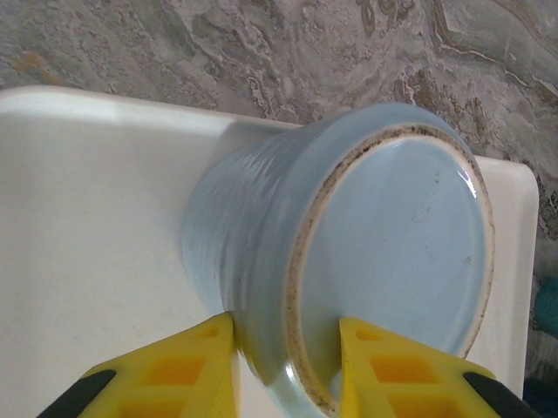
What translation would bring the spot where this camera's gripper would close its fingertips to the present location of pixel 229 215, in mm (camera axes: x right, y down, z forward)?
(-18, -33, 12)

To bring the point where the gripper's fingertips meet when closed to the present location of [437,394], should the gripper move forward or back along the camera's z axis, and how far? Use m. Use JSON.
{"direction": "back", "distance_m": 0.036}

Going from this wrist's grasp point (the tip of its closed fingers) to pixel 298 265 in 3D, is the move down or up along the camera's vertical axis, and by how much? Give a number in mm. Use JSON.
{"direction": "up", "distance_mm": 22}

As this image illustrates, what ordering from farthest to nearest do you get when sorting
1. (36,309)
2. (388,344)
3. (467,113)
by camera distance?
(467,113) > (36,309) > (388,344)

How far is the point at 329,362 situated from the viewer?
0.085 m

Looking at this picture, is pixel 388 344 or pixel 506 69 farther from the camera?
pixel 506 69

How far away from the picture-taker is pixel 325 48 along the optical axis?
0.186 m

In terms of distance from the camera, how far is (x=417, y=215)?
0.103 meters

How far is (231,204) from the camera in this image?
10.6cm

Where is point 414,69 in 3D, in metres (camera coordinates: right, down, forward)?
(0.087, -0.093, 0.224)

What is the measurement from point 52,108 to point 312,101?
0.391ft

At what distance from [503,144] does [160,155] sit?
10.97 inches

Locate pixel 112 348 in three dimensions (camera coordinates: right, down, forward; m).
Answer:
(-0.070, 0.057, 0.139)

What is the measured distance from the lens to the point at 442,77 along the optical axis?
0.784ft

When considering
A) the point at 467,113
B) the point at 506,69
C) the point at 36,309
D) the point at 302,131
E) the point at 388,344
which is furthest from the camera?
the point at 506,69

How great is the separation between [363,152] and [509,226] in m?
0.273

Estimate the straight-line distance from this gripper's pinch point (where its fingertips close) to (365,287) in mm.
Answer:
26

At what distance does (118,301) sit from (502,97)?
1.033 ft

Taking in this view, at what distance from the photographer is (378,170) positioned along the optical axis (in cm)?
9.1

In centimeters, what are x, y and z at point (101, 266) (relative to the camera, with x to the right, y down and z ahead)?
(-7.2, 2.2, 13.5)

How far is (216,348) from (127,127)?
0.101 m

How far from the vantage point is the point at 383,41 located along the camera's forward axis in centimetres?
20.8

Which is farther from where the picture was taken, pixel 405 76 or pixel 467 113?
pixel 467 113

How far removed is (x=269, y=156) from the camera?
100mm

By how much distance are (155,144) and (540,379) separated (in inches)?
17.05

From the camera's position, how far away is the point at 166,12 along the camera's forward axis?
0.144m

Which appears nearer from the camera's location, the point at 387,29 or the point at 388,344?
the point at 388,344
